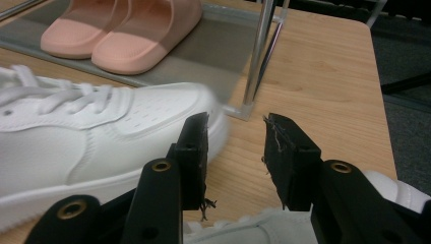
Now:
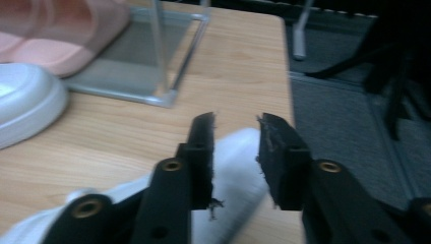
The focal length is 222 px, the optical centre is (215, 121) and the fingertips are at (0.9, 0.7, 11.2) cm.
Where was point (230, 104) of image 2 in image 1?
[314, 123]
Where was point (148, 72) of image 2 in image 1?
[222, 76]
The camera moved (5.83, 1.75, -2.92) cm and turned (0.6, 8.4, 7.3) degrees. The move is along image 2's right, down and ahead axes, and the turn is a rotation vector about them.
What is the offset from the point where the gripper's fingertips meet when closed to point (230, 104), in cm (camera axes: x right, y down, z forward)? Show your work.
Same point in image 1: (314, 123)
Lens distortion: small
Without the rotation = (314, 123) rotated by (-0.6, -8.4, -7.3) degrees = (277, 115)
Parallax in x = 277 - 230 = 47 px
Pixels from centre = 277 - 215 = 62 px
Depth = (focal length * move right - pixels from centre * move ahead) / parallax = (222 * 5.83 - 62 * (-2.92)) / 47 = (1294.26 - (-181.04)) / 47 = 1475.3 / 47 = 31.4 cm
Right of the camera = (x - centre x) * depth / focal length = (230 - 215) * 31.4 / 222 = 2.1 cm
Down from the camera = (y - centre y) * depth / focal length = (104 - 121) * 31.4 / 222 = -2.4 cm
Offset = (right, down, depth) - fingertips = (2.1, -2.4, 31.4) - (0.9, 0.7, 11.2) = (1.2, -3.1, 20.2) cm
Between the fingers? no
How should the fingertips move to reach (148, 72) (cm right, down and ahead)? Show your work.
Same point in image 1: (222, 76)
Lens distortion: small
Without the rotation = (222, 76) rotated by (-0.6, -8.4, -7.3) degrees = (184, 80)
Parallax in x = 184 - 148 = 36 px
Pixels from centre = 184 - 215 = -31 px
Depth = (focal length * move right - pixels from centre * move ahead) / parallax = (222 * 5.83 - (-31) * (-2.92)) / 36 = (1294.26 - 90.52) / 36 = 1203.74 / 36 = 33.4 cm
Right of the camera = (x - centre x) * depth / focal length = (148 - 215) * 33.4 / 222 = -10.1 cm
Down from the camera = (y - centre y) * depth / focal length = (72 - 121) * 33.4 / 222 = -7.4 cm
Offset = (right, down, depth) - fingertips = (-10.1, -7.4, 33.4) - (0.9, 0.7, 11.2) = (-11.0, -8.1, 22.2) cm
Between the fingers? no
